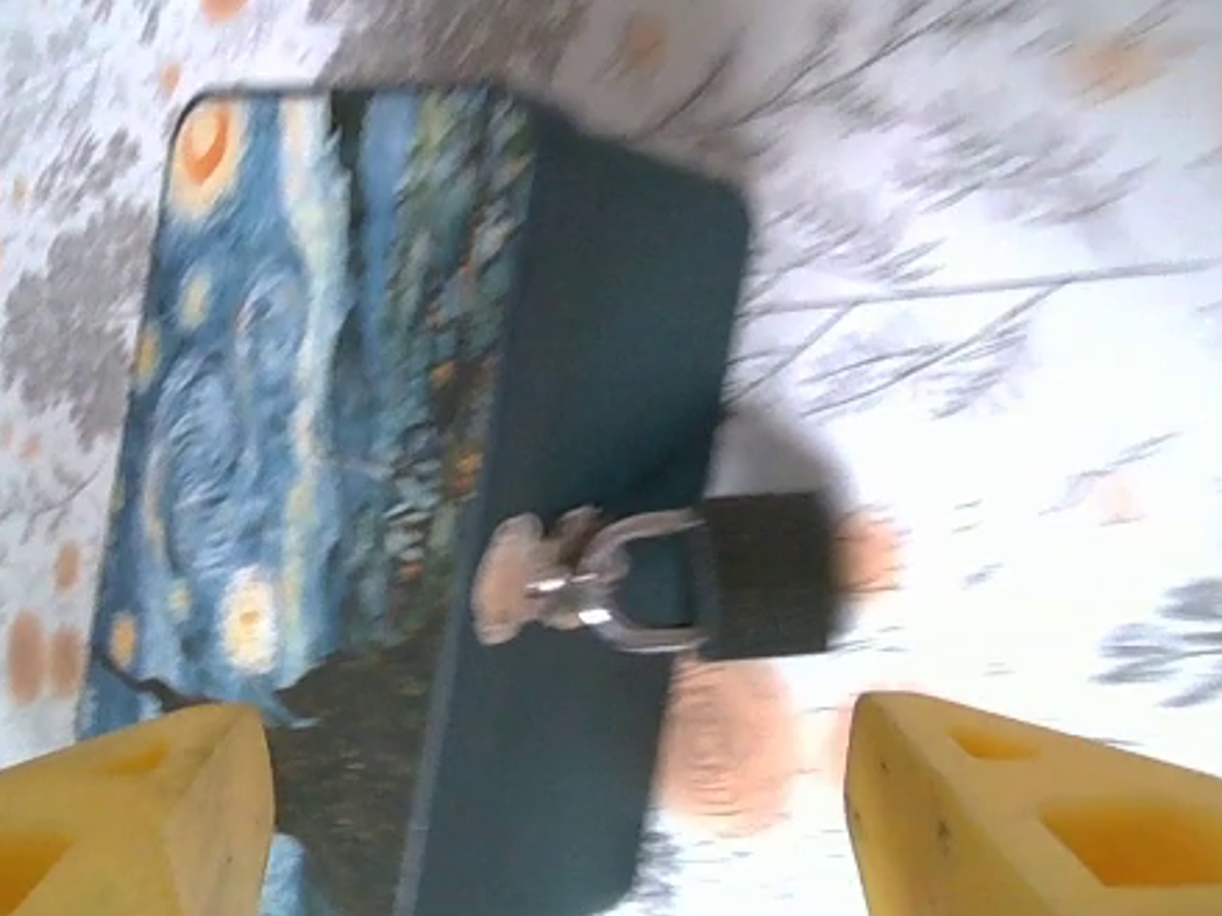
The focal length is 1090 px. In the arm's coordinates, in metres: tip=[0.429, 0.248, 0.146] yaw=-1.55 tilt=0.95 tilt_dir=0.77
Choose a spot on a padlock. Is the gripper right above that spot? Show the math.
Padlock: pixel (766, 577)
Going straight down, the gripper lands at: (1082, 641)
Error right in the picture ≈ -0.050 m
Error up in the picture ≈ 0.011 m
Picture right, in the arm's axes = (cos(yaw), sin(yaw)) = (cos(-1.55), sin(-1.55)) = (0.021, -1.000)
Picture up, in the arm's axes = (-sin(yaw), cos(yaw)) = (1.000, 0.021)
Move = error right × picture right + error up × picture up = -0.050 × (0.021, -1.000) + 0.011 × (1.000, 0.021) = (0.010, 0.050) m
New position = tip + move = (0.429, 0.248) + (0.010, 0.050) = (0.439, 0.298) m
Distance to move = √(0.010² + 0.050²) = 0.051 m
Lined up (within 0.02 m)? 0.051 ≥ 0.02, so no
